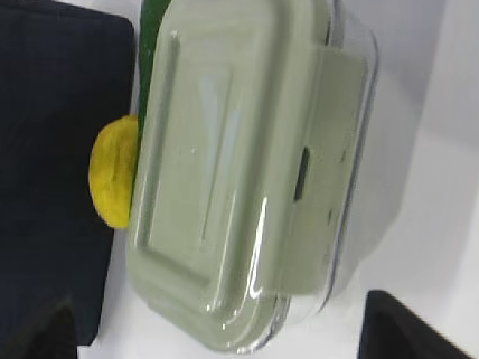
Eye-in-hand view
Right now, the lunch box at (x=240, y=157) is 9 cm from the gripper tips.
